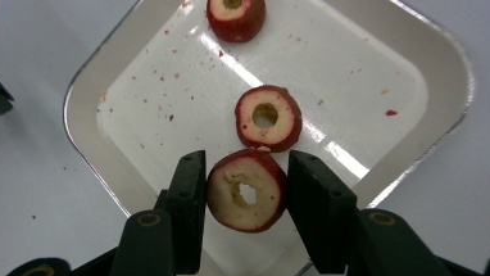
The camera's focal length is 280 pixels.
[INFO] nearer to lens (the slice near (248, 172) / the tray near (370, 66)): the slice
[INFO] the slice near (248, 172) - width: 2.3cm
